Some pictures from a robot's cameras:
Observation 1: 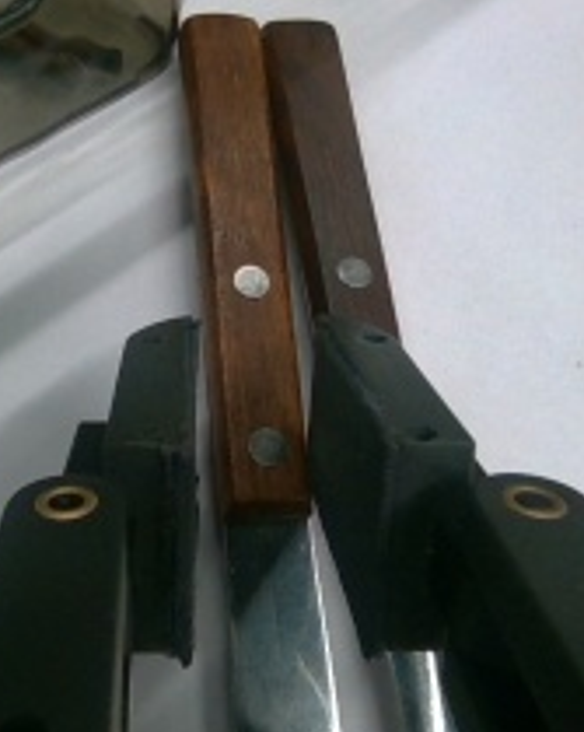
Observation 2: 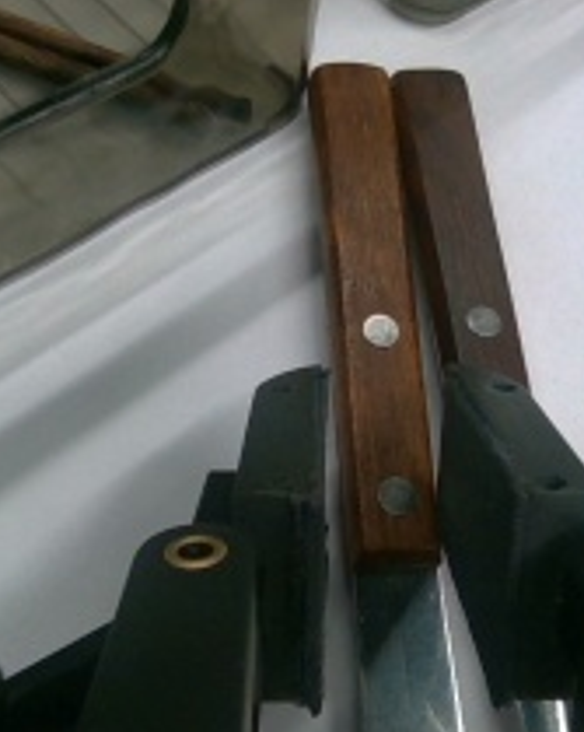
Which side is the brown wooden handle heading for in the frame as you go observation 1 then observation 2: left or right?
Right
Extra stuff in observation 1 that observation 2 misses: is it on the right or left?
Right
